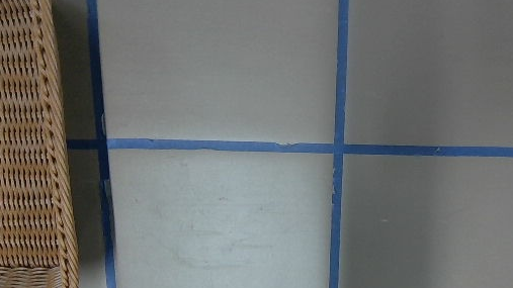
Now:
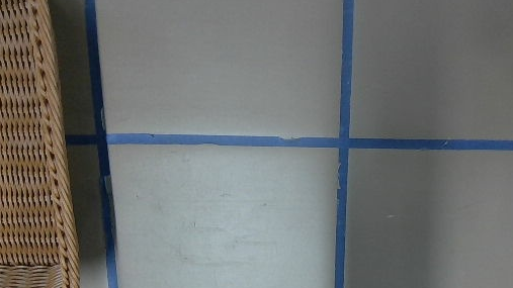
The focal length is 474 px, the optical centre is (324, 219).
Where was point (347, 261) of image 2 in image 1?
[342, 264]
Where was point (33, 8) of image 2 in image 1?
[38, 17]
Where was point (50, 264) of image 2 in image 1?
[49, 266]
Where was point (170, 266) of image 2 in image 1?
[168, 268]
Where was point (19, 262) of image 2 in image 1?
[20, 263]
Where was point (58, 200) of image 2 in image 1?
[58, 203]
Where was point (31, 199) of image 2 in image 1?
[32, 202]
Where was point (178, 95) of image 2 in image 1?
[177, 101]
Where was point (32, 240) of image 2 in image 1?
[33, 242]
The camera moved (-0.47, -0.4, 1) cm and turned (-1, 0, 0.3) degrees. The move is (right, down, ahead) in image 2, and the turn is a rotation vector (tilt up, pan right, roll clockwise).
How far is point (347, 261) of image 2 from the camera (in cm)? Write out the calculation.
Match in image 1: (342, 264)
Lens distortion: small
Corrected for the turn = (342, 264) rotated by (1, 0, -0.3) degrees = (342, 256)
Disparity in x = 342 − 347 = -5 px, too small to triangulate
Depth ≈ 49.4 cm
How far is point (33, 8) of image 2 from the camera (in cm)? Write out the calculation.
Match in image 1: (38, 17)
Lens distortion: small
Corrected for the turn = (38, 17) rotated by (1, 0, -0.3) degrees = (35, 9)
Disparity in x = 35 − 33 = 2 px, too small to triangulate
Depth ≈ 37.8 cm
